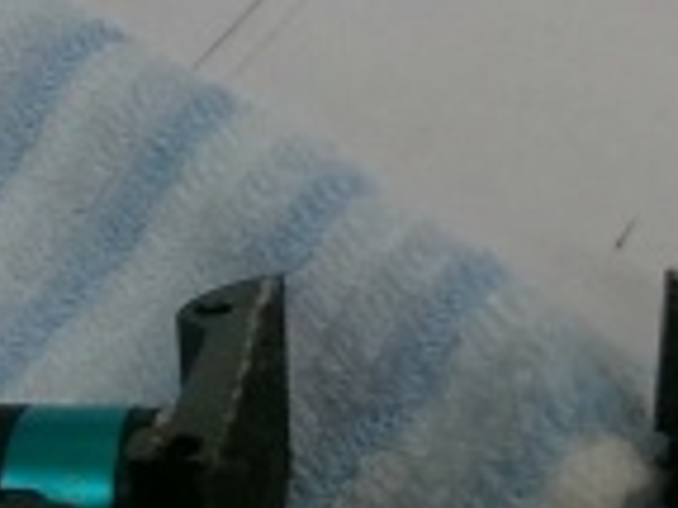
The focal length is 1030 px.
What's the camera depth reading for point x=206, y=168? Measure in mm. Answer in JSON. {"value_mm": 110}
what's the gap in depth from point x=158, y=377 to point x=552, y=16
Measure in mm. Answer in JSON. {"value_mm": 36}
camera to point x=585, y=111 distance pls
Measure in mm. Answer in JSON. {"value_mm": 128}
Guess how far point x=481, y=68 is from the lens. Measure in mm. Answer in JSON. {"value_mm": 133}
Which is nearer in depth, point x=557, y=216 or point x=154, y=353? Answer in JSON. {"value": "point x=154, y=353"}
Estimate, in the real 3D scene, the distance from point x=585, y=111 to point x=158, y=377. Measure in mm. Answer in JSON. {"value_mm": 63}
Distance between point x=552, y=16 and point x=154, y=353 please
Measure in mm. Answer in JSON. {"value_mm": 71}
